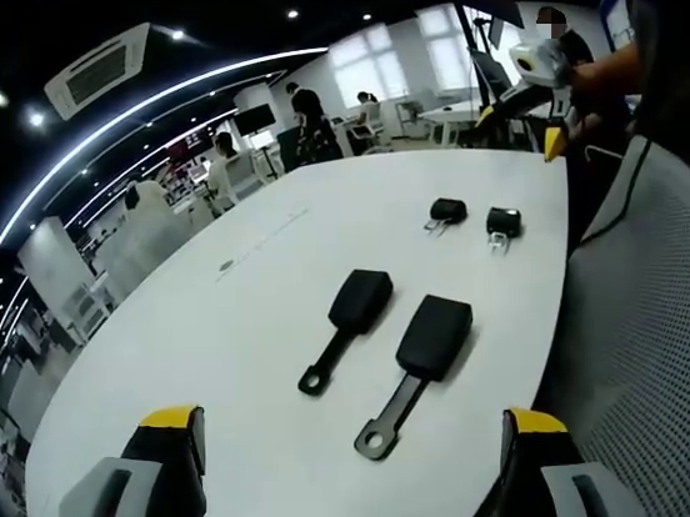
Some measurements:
Q: What depth does the camera see the spot at (150,123) at?
A: 4.16 meters.
Q: Could you estimate how far the spot at (370,345) is from the camera?
A: 0.26 meters.
Q: Report the depth value at the spot at (223,307).
A: 0.43 meters.
Q: Length of the straight line joining the spot at (504,169) and the spot at (324,90)?
A: 5.83 meters.
Q: How far is the spot at (345,71) beyond the spot at (504,169) as seen from the camera?
A: 3.95 meters.
Q: At what distance from the camera does the spot at (324,90) appear?
A: 5.04 meters.
Q: need distance the spot at (370,345) to the spot at (414,104)
A: 4.51 meters.
Q: The spot at (414,104) — depth?
A: 3.73 meters.
